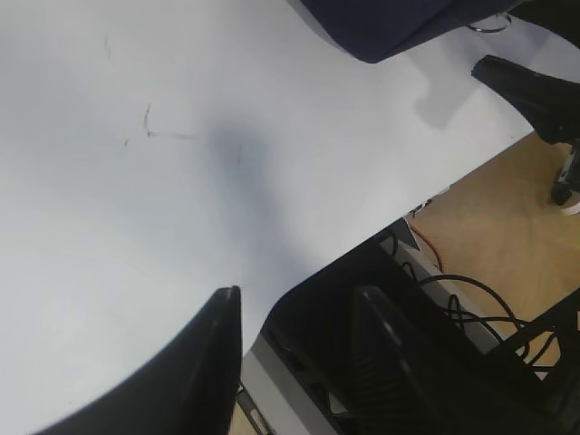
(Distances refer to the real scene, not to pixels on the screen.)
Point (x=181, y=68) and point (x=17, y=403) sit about 25.0 centimetres from each other.
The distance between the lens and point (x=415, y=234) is 121.6 centimetres.
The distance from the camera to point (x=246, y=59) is 31.5 centimetres.
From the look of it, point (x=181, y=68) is 30.4 centimetres from the camera.
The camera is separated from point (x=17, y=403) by 30.0 centimetres.
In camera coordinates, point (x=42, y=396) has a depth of 30.4 centimetres.
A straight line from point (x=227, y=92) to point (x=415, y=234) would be 99.5 centimetres long.
